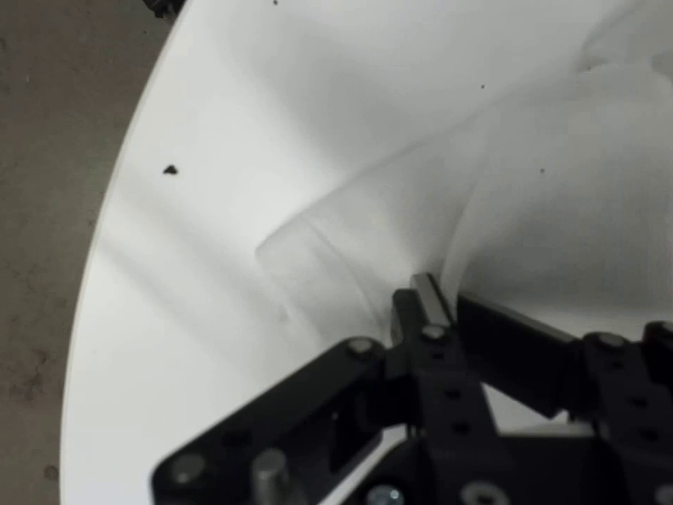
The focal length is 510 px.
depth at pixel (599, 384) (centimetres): 9.8
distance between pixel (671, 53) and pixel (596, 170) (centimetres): 5.4
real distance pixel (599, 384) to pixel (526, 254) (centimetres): 7.3
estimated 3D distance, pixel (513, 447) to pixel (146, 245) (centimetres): 15.7
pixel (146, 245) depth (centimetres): 20.1
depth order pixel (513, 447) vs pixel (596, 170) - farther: pixel (596, 170)
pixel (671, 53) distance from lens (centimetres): 17.4
